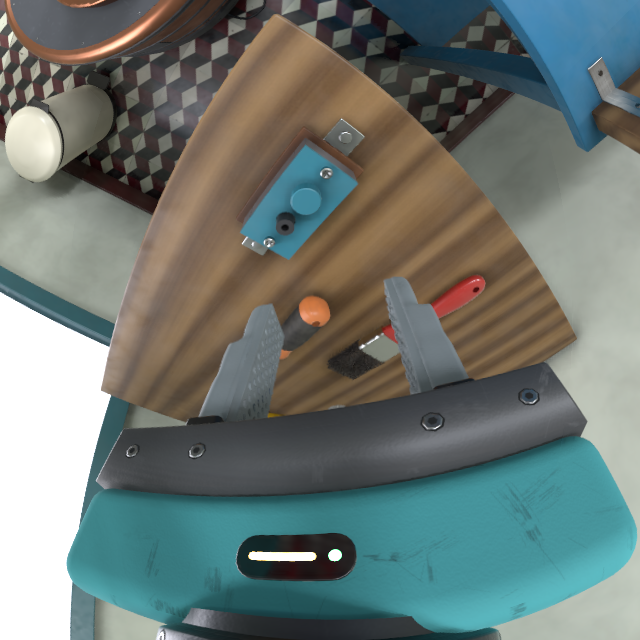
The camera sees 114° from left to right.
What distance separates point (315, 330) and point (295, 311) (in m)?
0.029

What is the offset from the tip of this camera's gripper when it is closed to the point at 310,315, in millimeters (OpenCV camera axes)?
(-15, 1, 167)

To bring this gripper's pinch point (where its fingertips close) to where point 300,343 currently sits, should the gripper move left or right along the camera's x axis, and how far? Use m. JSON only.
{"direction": "left", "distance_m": 0.027}

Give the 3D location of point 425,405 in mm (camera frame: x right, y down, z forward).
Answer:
(21, 17, 60)

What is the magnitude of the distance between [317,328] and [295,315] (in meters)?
0.027

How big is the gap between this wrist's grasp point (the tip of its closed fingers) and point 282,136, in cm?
15.3

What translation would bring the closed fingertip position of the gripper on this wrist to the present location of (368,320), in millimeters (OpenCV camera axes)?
(51, 6, 222)

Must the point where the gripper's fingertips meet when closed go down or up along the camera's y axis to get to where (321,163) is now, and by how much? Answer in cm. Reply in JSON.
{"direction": "up", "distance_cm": 10.4}

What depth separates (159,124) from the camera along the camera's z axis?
90.1 centimetres

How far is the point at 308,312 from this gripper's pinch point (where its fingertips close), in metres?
0.168

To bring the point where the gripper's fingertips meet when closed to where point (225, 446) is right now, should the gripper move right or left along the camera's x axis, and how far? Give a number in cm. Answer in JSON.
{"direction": "left", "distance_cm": 2.6}

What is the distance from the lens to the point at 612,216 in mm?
422

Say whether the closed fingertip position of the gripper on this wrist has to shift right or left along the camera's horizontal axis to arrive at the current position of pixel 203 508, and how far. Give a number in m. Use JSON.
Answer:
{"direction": "left", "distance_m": 0.027}

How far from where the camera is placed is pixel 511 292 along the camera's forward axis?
0.346 metres

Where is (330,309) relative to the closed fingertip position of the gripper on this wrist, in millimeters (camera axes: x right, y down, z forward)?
(6, -7, 206)

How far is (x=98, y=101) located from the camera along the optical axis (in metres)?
0.713

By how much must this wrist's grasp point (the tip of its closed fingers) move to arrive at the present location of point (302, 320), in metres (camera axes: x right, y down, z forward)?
(-0.023, 0.006, 0.174)

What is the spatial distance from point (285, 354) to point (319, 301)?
0.289 ft

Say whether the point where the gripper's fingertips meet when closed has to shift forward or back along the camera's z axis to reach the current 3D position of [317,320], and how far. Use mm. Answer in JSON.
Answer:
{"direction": "forward", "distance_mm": 171}

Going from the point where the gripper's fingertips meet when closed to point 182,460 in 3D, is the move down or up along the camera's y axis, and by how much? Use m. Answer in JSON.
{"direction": "down", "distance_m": 0.036}
